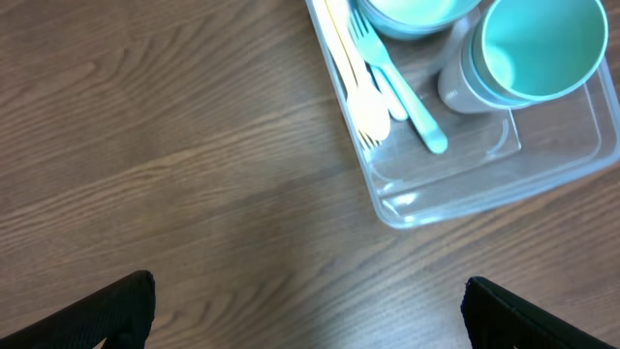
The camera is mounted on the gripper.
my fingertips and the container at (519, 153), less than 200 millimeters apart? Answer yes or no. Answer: no
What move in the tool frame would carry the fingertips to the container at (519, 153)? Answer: right by 210 millimeters, down by 46 millimeters and forward by 222 millimeters
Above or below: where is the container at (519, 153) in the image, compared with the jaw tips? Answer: above
